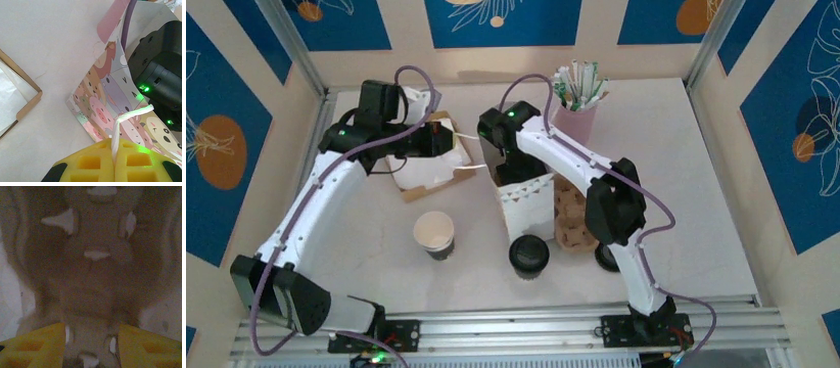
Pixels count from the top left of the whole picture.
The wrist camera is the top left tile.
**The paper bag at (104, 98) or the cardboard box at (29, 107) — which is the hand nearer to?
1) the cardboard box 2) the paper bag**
2

